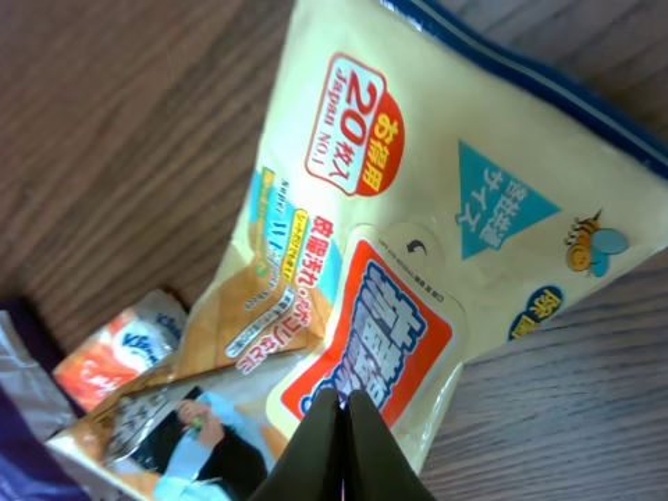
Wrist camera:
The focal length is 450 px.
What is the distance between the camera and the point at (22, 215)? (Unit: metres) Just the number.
0.240
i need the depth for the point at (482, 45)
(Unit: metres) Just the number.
0.121
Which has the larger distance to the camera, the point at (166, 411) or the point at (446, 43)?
point at (166, 411)
